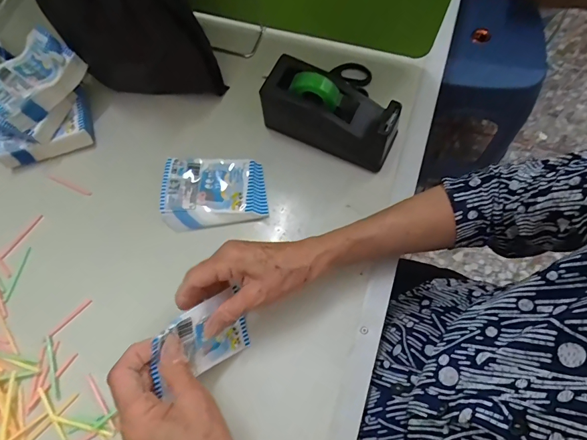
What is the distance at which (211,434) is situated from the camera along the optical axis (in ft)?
0.85

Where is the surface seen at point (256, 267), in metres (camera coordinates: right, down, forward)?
(-0.031, 0.041, 0.321)

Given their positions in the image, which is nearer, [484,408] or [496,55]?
[484,408]

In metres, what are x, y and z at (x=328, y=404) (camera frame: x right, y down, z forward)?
(0.036, 0.189, 0.388)

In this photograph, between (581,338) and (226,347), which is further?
(226,347)

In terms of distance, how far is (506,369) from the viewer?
27.0 centimetres

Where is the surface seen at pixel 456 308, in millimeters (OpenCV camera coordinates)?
(182, 99, 423)

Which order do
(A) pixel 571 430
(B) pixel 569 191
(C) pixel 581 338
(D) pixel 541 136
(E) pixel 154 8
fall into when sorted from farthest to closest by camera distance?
1. (D) pixel 541 136
2. (E) pixel 154 8
3. (B) pixel 569 191
4. (C) pixel 581 338
5. (A) pixel 571 430

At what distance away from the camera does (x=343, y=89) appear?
1.324 feet

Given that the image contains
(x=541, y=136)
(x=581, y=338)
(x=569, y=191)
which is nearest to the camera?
(x=581, y=338)

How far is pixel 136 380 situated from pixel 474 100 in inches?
31.56

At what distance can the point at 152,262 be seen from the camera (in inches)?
19.78

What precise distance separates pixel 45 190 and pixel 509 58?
33.38 inches

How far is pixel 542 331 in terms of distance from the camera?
252 mm

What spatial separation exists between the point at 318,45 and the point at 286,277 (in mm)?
328

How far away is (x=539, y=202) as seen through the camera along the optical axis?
12.29 inches

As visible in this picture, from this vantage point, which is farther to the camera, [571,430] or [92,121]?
[92,121]

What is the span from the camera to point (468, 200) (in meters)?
0.35

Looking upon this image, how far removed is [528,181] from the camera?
32.7 centimetres

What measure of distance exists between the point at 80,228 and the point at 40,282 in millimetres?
75

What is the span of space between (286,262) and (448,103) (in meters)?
0.69

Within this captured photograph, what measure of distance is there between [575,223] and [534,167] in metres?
0.07

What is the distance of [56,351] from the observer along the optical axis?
15.33 inches
